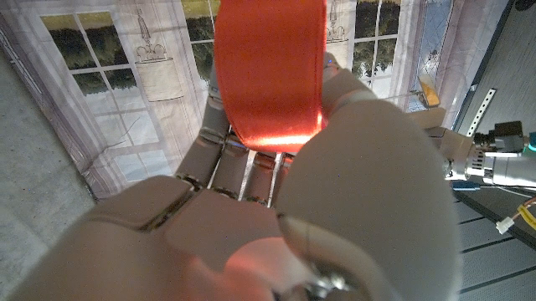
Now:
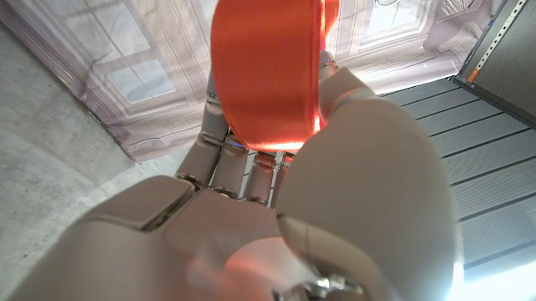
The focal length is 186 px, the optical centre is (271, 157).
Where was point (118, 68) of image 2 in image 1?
[126, 153]
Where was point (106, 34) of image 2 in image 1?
[125, 129]
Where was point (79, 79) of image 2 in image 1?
[88, 159]
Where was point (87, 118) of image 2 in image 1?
[81, 190]
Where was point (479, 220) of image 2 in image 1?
out of view
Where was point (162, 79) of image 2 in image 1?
[163, 165]
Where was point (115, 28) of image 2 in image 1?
[134, 126]
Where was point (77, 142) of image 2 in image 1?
[61, 215]
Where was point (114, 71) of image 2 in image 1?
[121, 155]
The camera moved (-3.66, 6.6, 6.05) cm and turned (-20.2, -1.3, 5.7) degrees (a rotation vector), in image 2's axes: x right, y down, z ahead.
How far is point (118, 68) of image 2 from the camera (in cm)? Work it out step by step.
Match in image 1: (126, 153)
Lens distortion: small, but non-square pixels can throw off triangulation
Depth by eye: about 59.5 cm
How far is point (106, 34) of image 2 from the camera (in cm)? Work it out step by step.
Match in image 1: (125, 129)
Lens distortion: small, but non-square pixels can throw off triangulation
Depth by eye: about 53.3 cm
